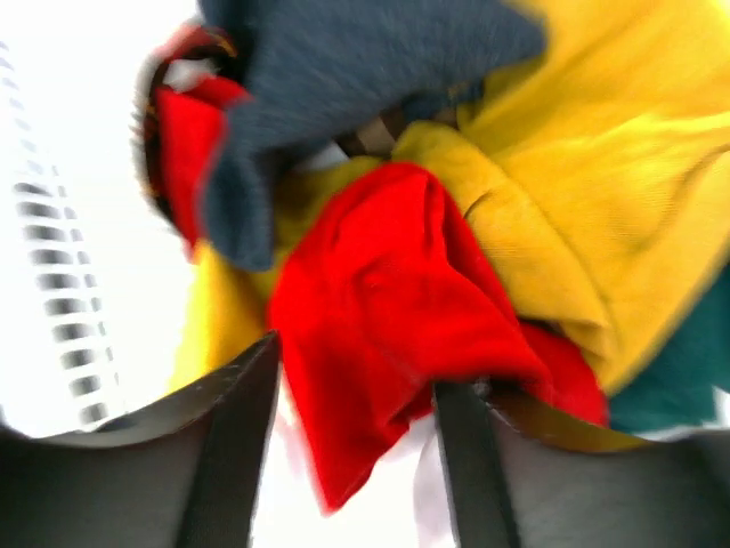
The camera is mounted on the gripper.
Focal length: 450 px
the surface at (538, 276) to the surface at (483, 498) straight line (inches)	2.7
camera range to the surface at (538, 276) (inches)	5.2
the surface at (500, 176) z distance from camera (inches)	5.3
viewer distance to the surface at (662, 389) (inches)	5.3
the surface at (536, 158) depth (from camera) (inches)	5.2
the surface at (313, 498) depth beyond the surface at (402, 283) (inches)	2.6
